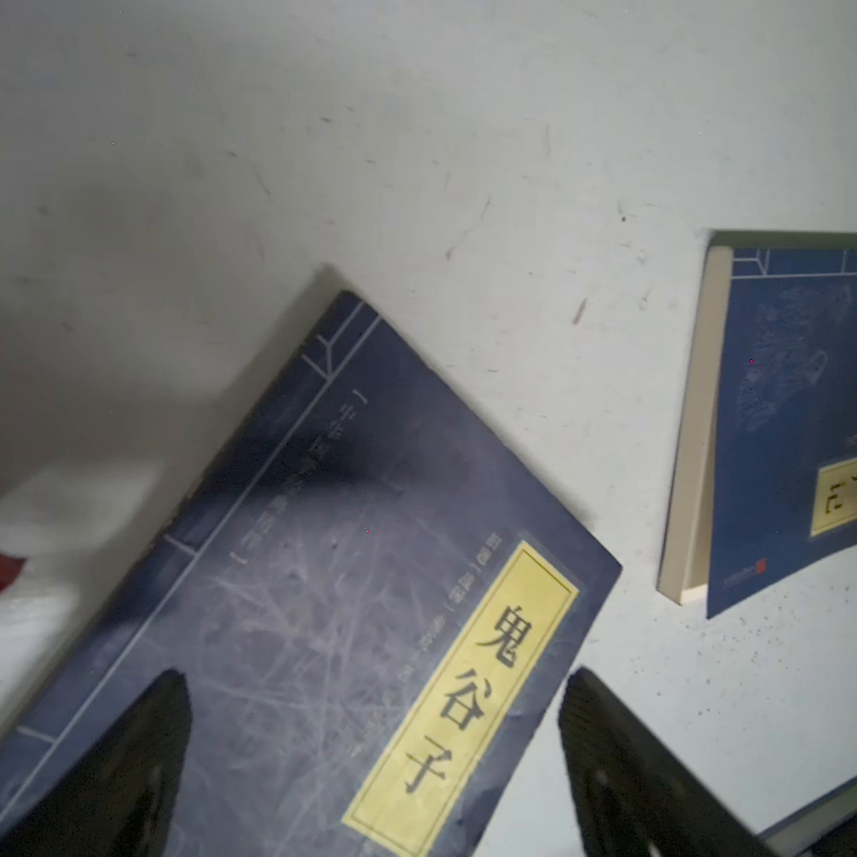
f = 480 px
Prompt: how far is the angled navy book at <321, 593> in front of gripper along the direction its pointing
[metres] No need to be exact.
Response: 0.03 m

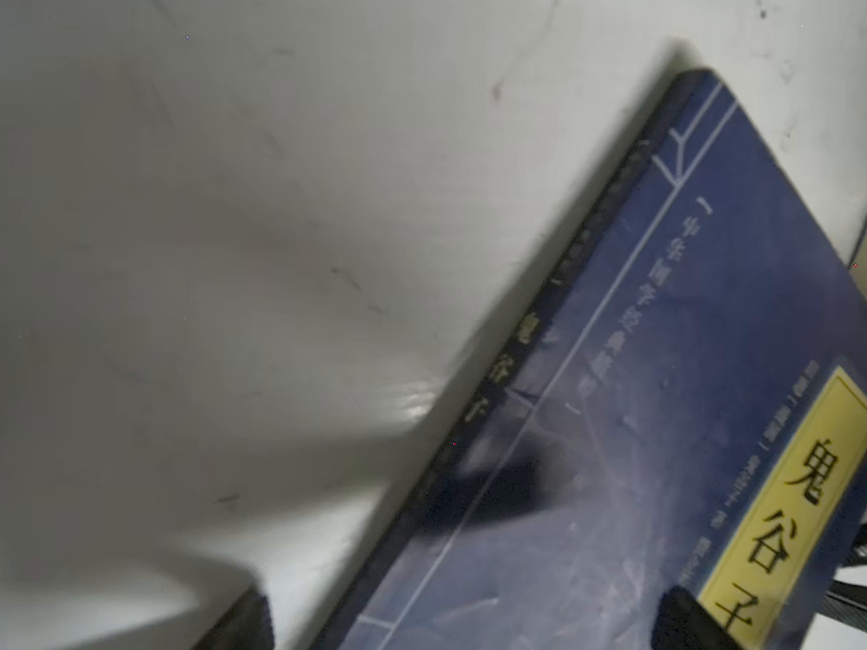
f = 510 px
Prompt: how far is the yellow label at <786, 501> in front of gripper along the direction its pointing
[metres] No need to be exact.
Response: 0.04 m

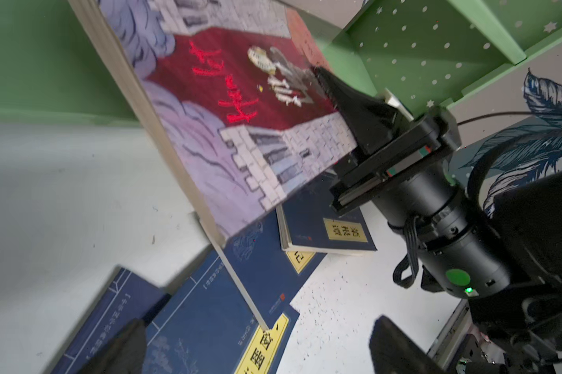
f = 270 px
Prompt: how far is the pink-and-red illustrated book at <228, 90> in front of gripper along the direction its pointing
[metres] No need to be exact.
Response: 0.07 m

